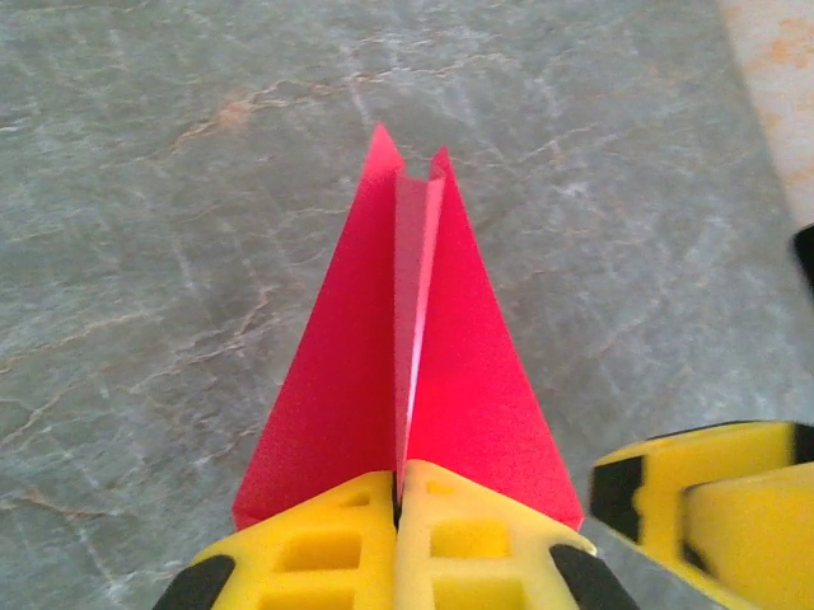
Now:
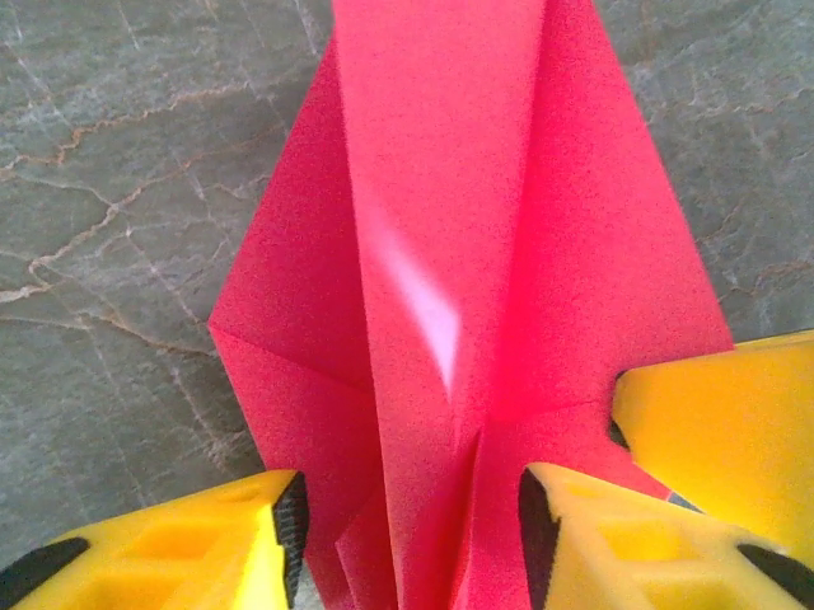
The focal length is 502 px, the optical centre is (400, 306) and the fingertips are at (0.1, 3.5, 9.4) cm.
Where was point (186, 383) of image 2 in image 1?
[90, 539]
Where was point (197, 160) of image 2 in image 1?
[103, 370]
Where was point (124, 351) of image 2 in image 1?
[40, 521]
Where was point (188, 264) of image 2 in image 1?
[94, 447]
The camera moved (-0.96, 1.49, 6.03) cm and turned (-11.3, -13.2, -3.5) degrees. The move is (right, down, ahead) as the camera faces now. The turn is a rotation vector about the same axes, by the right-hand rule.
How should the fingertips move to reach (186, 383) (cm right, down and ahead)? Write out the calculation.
Match in image 1: (90, 539)
Lens distortion: small
With the camera's turn undone = (90, 539) rotated by (11.3, 13.2, 3.5) degrees = (237, 398)
Parallax in x = 237 - 186 = 51 px
Pixels from centre = 237 - 400 = -163 px
Depth = (focal length · move right - pixels from centre · move ahead) / parallax = (502 · (-0.96) - (-163) · 6.03) / 51 = (-481.92 - (-982.89)) / 51 = 500.97 / 51 = 9.8 cm
Right of the camera = (x - centre x) · depth / focal length = (186 - 400) · 9.8 / 502 = -4.2 cm
Down from the camera = (y - centre y) · depth / focal length = (383 - 306) · 9.8 / 502 = 1.5 cm
From the fingertips = (right, down, depth) - fingertips = (-4.2, 1.5, 9.8) - (0.1, 3.5, 9.4) = (-4.3, -2.0, 0.4) cm
Is that point where the fingertips would close? maybe
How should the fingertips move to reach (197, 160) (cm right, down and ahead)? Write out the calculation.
Match in image 1: (103, 370)
Lens distortion: small
With the camera's turn undone = (103, 370) rotated by (11.3, 13.2, 3.5) degrees = (243, 256)
Parallax in y = 256 - 160 = 96 px
Pixels from centre = 256 - 306 = -50 px
Depth = (focal length · move down - pixels from centre · move ahead) / parallax = (502 · 1.49 - (-50) · 6.03) / 96 = (747.98 - (-301.5)) / 96 = 1049.48 / 96 = 10.9 cm
Right of the camera = (x - centre x) · depth / focal length = (197 - 400) · 10.9 / 502 = -4.4 cm
Down from the camera = (y - centre y) · depth / focal length = (160 - 306) · 10.9 / 502 = -3.2 cm
From the fingertips = (right, down, depth) - fingertips = (-4.4, -3.2, 10.9) - (0.1, 3.5, 9.4) = (-4.5, -6.7, 1.5) cm
Is that point where the fingertips would close? no
